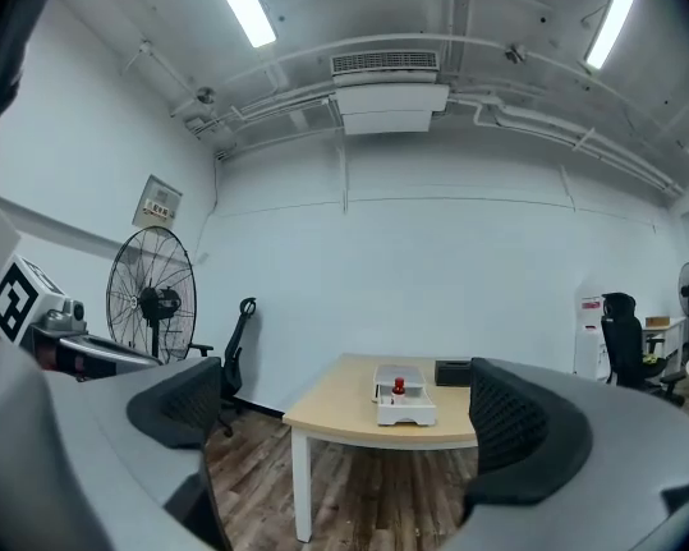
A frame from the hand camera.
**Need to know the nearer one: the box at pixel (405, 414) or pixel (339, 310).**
It's the box at pixel (405, 414).

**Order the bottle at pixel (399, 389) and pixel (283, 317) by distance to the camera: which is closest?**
The bottle at pixel (399, 389), I think.

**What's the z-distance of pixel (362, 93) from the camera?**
1.2 m, roughly.

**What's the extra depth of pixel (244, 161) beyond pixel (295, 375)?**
That's about 0.6 m.

